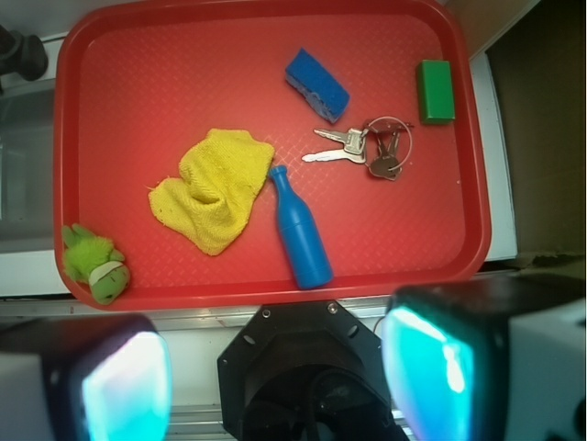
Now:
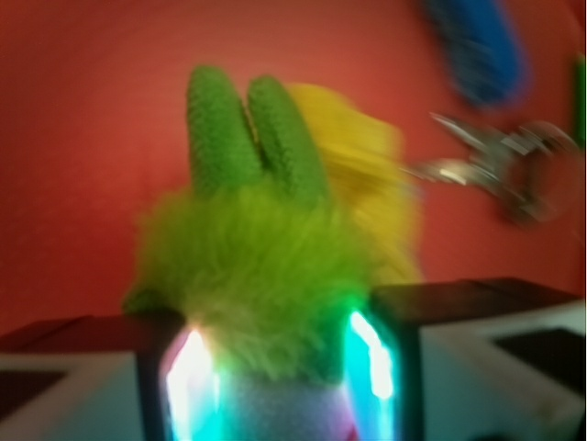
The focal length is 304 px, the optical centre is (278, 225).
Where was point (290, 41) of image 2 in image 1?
[264, 117]
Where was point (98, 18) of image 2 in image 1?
[182, 118]
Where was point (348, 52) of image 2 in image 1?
[294, 117]
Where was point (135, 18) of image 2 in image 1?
[197, 117]
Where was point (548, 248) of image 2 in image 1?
[454, 210]
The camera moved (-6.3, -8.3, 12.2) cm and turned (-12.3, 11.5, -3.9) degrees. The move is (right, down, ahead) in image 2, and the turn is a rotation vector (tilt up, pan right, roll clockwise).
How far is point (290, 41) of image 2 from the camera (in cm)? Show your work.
Match in image 1: (264, 117)
Lens distortion: small
With the camera's turn undone = (264, 117) rotated by (12.3, -11.5, 3.9) degrees = (207, 28)
Disparity in x = 207 - 290 = -83 px
Pixels from centre = 207 - 278 = -71 px
Depth = (focal length * move right - pixels from centre * move ahead) / disparity = (304 * (-6.3) - (-71) * 12.2) / (-83) = (-1915.2 - (-866.2)) / (-83) = -1049 / (-83) = 12.6 cm
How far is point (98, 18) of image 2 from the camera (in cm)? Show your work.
Match in image 1: (182, 118)
Lens distortion: too large to triangulate
Depth by eye ≈ 10.9 cm
